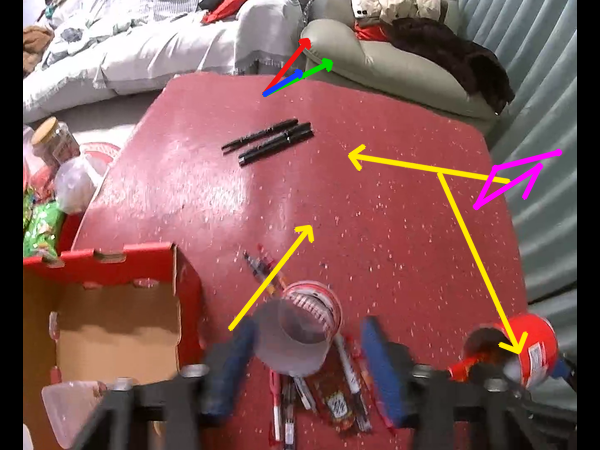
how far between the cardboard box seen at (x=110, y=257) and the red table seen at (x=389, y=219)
Around 13.5 inches, point to point.

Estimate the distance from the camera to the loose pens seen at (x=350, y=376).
Maybe 9.2 inches.

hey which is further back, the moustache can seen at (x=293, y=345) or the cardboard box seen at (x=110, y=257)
The cardboard box lies farther out.

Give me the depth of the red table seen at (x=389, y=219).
I'd estimate 13.5 inches.

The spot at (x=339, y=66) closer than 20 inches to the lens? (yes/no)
no

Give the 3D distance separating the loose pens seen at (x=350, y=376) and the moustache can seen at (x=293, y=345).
Roughly 4.8 inches.

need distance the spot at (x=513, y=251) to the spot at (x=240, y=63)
It comes to 42.7 inches.

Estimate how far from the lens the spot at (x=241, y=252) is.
11.8 inches, roughly.

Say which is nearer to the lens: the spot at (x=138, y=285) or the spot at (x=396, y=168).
The spot at (x=138, y=285).

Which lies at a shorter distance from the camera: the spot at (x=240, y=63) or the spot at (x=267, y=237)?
Pretty sure it's the spot at (x=267, y=237).

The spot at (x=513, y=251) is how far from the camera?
Around 13.8 inches.

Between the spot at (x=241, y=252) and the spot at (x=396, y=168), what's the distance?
Best guess: 10.8 inches.

